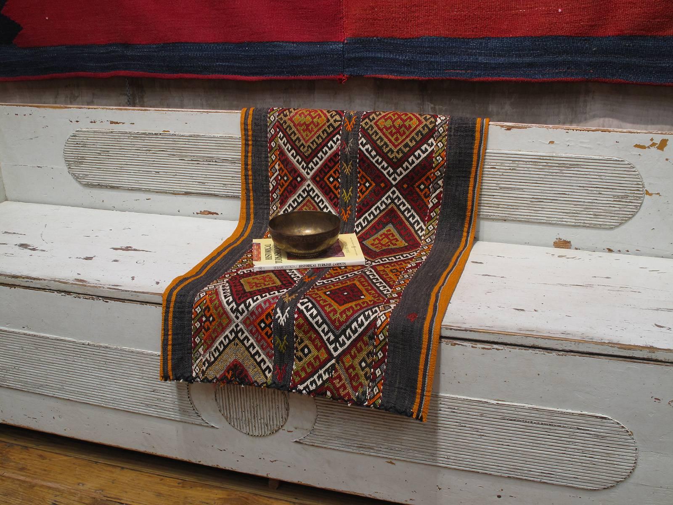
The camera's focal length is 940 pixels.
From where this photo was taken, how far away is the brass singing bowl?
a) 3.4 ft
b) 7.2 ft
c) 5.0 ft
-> b)
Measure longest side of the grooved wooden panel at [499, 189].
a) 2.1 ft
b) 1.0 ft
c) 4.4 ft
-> c)
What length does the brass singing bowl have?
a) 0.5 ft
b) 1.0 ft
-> a)
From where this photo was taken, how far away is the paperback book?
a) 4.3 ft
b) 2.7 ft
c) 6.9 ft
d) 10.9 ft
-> c)
